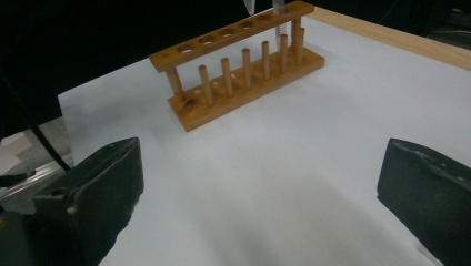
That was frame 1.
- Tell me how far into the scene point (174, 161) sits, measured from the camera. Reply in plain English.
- It's about 28.6 cm away.
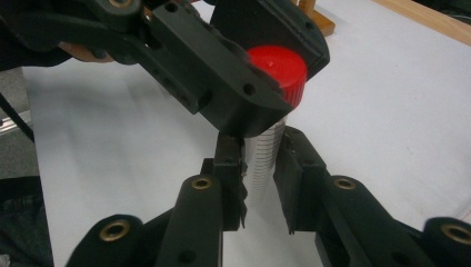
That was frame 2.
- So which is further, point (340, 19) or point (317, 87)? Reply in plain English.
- I'd go with point (340, 19).
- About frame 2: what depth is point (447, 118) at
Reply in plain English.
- About 24.4 cm from the camera.
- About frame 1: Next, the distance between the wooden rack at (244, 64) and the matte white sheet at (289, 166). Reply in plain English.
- That's roughly 14.2 cm.
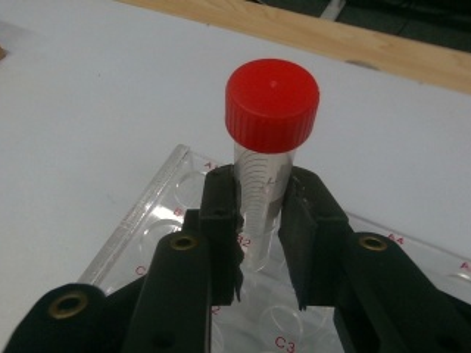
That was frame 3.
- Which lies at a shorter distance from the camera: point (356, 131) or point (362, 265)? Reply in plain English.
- Point (362, 265) is closest.
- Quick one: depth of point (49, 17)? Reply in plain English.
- 31.6 cm, roughly.
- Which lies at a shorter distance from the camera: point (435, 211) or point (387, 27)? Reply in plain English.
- Point (435, 211) sits closer.
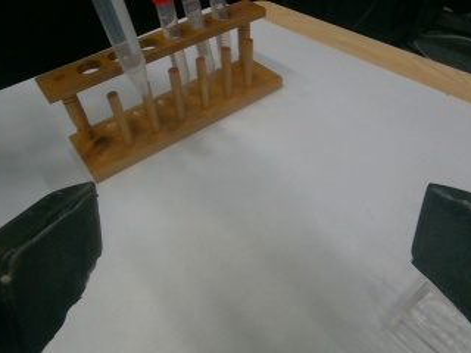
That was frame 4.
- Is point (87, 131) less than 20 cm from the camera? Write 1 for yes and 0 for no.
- 0
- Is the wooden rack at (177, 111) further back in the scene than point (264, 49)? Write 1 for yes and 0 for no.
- 0
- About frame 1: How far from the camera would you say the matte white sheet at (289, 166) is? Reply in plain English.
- It's 26.1 cm away.
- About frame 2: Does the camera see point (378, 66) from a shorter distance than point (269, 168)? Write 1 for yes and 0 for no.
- 0
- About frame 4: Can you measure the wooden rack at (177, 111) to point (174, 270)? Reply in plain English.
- About 16.0 cm.
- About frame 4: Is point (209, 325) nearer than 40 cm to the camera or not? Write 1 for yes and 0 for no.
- 1
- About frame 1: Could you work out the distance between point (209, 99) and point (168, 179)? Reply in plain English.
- They're about 11.5 cm apart.
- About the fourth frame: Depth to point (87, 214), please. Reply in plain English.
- Roughly 7.7 cm from the viewpoint.
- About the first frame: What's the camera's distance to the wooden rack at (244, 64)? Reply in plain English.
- Approximately 31.0 cm.
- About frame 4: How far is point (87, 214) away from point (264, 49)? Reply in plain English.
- Straight line: 43.0 cm.
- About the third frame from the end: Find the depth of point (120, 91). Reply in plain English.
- Its depth is about 27.6 cm.
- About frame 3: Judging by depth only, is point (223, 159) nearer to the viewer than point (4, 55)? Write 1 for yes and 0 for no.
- 1
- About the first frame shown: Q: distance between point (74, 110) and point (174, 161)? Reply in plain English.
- roughly 21.9 cm
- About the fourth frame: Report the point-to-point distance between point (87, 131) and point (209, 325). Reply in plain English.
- It's about 21.6 cm.
